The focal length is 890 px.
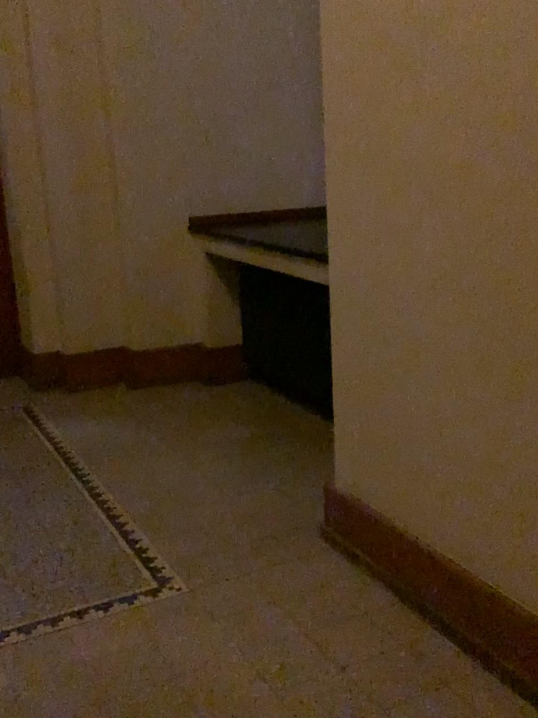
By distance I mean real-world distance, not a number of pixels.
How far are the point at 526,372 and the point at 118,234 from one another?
10.8ft

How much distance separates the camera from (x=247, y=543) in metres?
3.16

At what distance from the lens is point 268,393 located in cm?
477

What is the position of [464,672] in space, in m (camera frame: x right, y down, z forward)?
(0.51, 0.82, 2.35)

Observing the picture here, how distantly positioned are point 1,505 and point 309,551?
1297 mm

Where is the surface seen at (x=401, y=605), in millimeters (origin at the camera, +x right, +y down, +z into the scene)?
(400, 743, 2689)

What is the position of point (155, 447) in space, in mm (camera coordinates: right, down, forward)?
(-525, 408, 4131)

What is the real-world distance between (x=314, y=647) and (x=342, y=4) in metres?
1.84

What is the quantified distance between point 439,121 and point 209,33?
293 cm

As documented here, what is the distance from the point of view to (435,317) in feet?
7.92

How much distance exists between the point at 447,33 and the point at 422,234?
1.70ft

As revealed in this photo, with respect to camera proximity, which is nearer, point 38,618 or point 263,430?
point 38,618

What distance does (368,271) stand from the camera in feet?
8.84

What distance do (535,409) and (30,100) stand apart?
358cm

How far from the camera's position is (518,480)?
2208 millimetres

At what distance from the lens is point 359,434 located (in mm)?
2900

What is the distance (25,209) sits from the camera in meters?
4.91

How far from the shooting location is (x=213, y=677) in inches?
94.5

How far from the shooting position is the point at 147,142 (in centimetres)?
489
